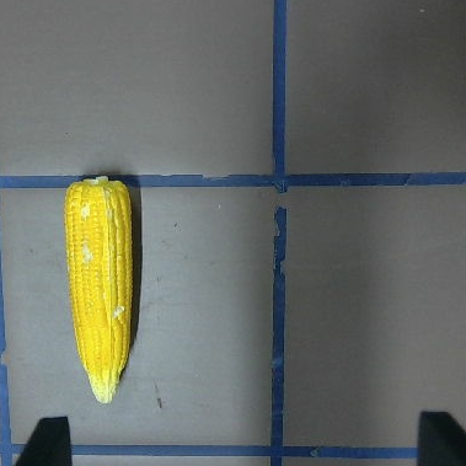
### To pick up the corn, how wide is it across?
0.05 metres

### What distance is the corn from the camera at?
0.43 metres

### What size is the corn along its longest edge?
0.19 metres

